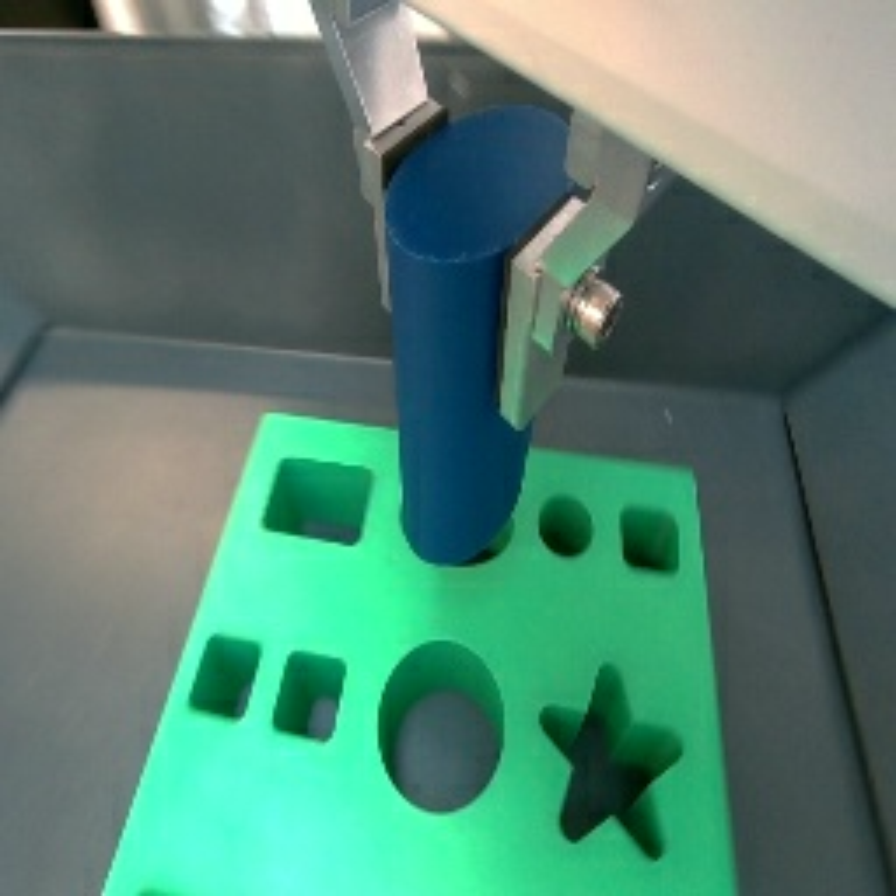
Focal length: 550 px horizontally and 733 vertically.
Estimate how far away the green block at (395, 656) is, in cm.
24.1
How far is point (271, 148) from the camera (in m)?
0.317
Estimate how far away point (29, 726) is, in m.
0.281
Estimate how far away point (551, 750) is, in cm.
21.9
